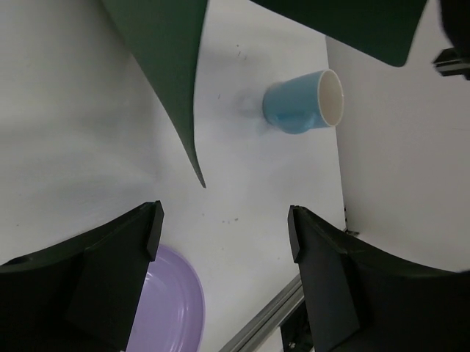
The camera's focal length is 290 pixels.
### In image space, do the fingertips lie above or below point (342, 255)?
above

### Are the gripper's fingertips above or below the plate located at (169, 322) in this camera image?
above

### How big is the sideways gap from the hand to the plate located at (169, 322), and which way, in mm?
left 70 mm

